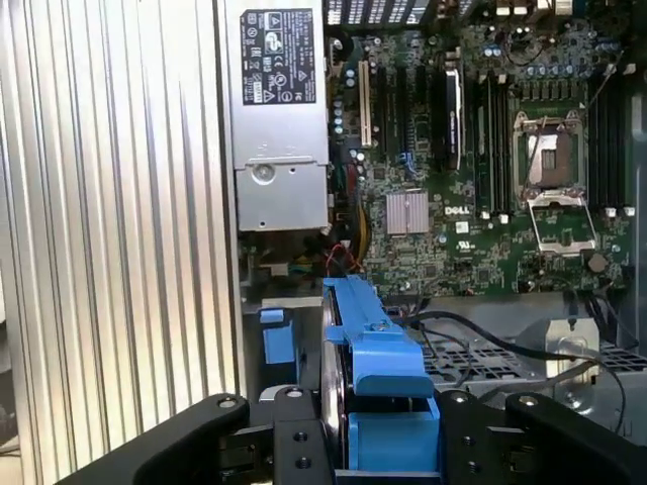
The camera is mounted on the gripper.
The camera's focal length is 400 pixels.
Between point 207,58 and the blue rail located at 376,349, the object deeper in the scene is point 207,58.
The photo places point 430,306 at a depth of 44cm.
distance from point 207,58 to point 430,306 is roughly 37cm
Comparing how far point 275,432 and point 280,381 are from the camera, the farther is point 280,381.
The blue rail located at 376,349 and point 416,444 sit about 2cm from each other.
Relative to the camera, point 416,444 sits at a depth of 9cm.
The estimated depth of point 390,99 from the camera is 42cm.
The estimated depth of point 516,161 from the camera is 42cm.
